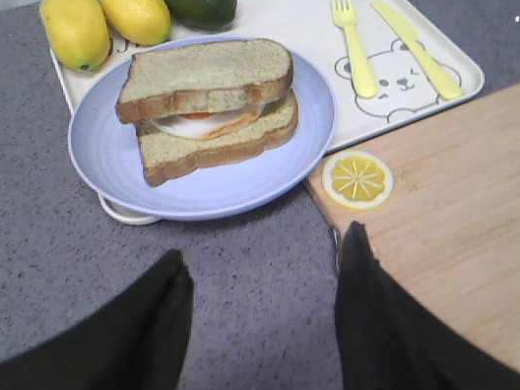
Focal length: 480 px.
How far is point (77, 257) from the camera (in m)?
0.375
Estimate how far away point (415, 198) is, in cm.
38.3
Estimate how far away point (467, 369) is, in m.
0.072
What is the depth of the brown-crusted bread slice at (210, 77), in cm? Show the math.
Actual span ~ 13.7 cm
Endpoints: (123, 89), (292, 66)
Apparent span = sqrt((292 - 123)**2 + (89 - 66)**2) = 171 px
Distance = focal length * actual span / apparent span = 480 * 13.7 / 171 = 38.5 cm
